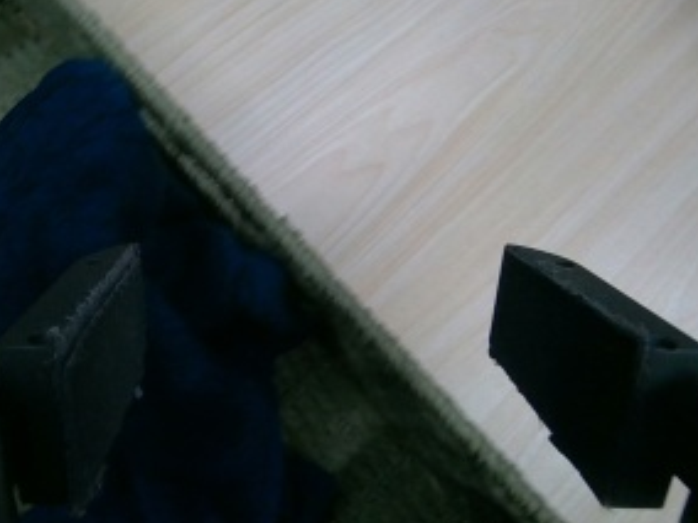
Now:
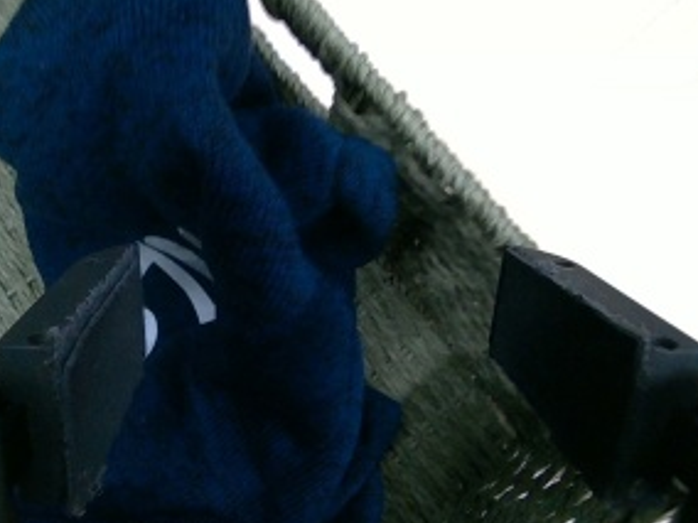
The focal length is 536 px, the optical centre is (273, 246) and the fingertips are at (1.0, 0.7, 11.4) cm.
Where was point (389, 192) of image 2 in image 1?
[283, 297]
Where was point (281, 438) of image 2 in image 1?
[210, 515]
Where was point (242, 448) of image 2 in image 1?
out of view
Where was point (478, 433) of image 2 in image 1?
[414, 498]
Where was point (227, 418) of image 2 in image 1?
[161, 500]
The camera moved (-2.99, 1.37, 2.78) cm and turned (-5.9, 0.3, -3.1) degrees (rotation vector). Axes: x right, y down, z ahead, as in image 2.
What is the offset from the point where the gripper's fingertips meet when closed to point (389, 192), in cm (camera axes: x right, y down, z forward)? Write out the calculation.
Same point in image 1: (283, 297)
Lens distortion: small
With the camera's turn undone = (283, 297) rotated by (5.9, -0.3, 3.1) degrees = (279, 242)
Shift in x = 279 - 389 = -110 px
Pixels from centre = 279 - 273 = 6 px
Depth = (focal length * move right - pixels from centre * move ahead) / shift = (536 * (-2.99) - 6 * 2.78) / (-110) = (-1602.64 - 16.68) / (-110) = -1619.32 / (-110) = 14.7 cm
Right of the camera = (x - centre x) * depth / focal length = (389 - 273) * 14.7 / 536 = 3.2 cm
Down from the camera = (y - centre y) * depth / focal length = (192 - 246) * 14.7 / 536 = -1.5 cm
From the fingertips = (right, down, depth) - fingertips = (3.2, -1.5, 14.7) - (1.0, 0.7, 11.4) = (2.2, -2.2, 3.3) cm
Is that point where the fingertips would close? no
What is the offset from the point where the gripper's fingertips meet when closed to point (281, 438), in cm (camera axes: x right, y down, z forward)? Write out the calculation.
Same point in image 1: (210, 515)
Lens distortion: small
With the camera's turn undone = (210, 515) rotated by (5.9, -0.3, 3.1) degrees = (198, 446)
Shift in x = 198 - 281 = -83 px
Pixels from centre = 198 - 273 = -75 px
Depth = (focal length * move right - pixels from centre * move ahead) / shift = (536 * (-2.99) - (-75) * 2.78) / (-83) = (-1602.64 - (-208.5)) / (-83) = -1394.14 / (-83) = 16.8 cm
Right of the camera = (x - centre x) * depth / focal length = (281 - 273) * 16.8 / 536 = 0.3 cm
Down from the camera = (y - centre y) * depth / focal length = (438 - 246) * 16.8 / 536 = 6.0 cm
From the fingertips = (right, down, depth) - fingertips = (0.3, 6.0, 16.8) - (1.0, 0.7, 11.4) = (-0.7, 5.3, 5.4) cm
Is that point where the fingertips would close? no
